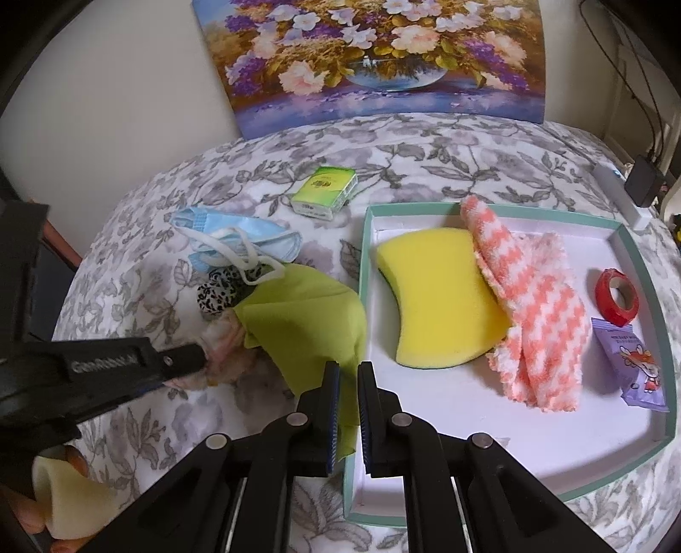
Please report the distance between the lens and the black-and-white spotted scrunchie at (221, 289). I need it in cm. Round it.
roughly 20 centimetres
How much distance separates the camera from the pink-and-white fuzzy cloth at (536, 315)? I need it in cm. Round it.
roughly 14 centimetres
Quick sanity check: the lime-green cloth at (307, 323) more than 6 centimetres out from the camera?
yes
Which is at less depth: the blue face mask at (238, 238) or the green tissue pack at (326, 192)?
the blue face mask
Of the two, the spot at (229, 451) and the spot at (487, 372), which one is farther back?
the spot at (487, 372)
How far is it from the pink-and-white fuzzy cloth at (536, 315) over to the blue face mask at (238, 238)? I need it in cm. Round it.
roughly 20 centimetres
